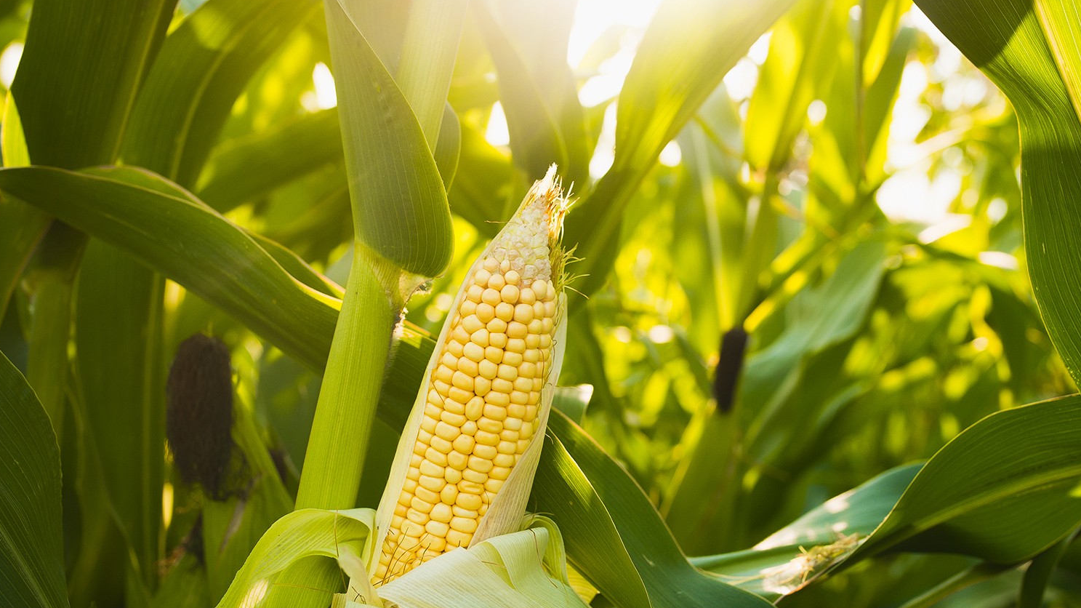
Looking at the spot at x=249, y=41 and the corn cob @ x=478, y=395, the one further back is the spot at x=249, y=41.
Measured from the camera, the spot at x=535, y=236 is 15.2 inches away.
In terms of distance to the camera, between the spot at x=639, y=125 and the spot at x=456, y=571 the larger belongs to the spot at x=639, y=125.
